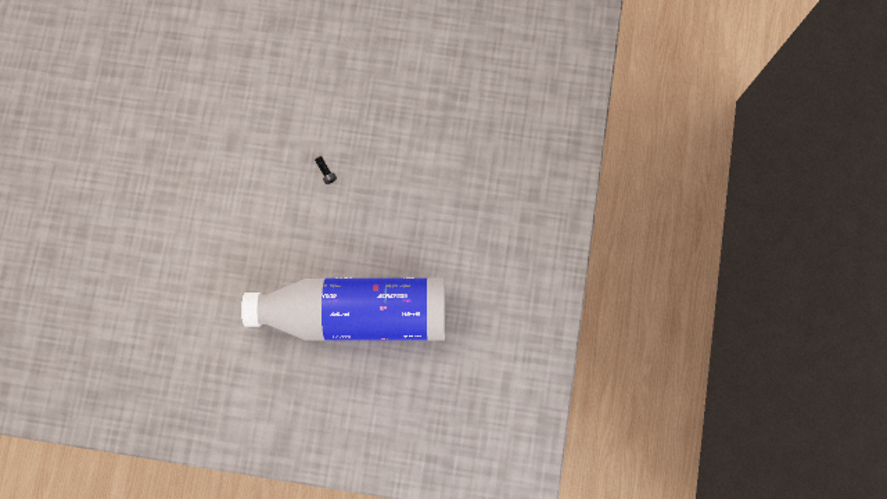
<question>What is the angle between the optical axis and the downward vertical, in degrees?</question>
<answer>11°</answer>
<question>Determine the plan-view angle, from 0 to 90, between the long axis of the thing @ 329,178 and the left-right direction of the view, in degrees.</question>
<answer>60°</answer>
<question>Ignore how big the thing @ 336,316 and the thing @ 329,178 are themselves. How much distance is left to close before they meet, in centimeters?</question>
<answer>9.4 cm</answer>
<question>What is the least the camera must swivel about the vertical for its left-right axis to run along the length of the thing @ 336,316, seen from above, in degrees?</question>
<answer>0°</answer>
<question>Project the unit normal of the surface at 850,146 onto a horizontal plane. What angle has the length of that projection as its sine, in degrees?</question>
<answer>90°</answer>
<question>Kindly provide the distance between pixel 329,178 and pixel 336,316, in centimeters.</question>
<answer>14.1 cm</answer>
